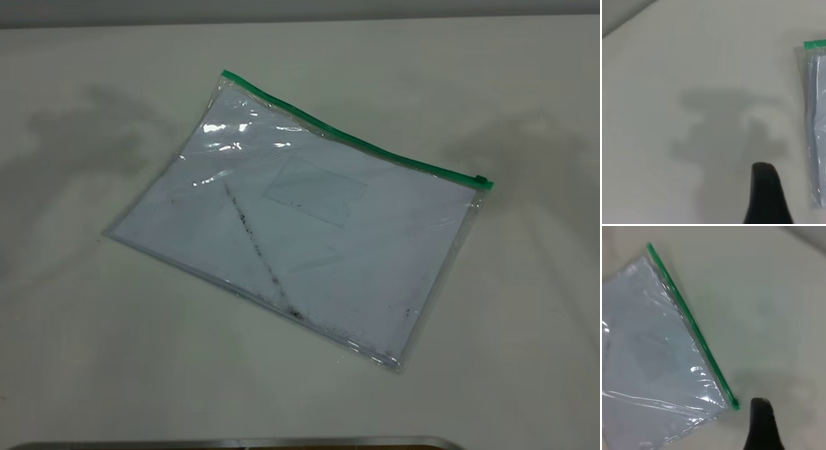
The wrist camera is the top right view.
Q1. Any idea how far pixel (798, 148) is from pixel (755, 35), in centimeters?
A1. 17.7

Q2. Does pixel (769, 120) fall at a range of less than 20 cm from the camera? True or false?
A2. False.

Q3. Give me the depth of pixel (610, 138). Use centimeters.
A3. 52.9

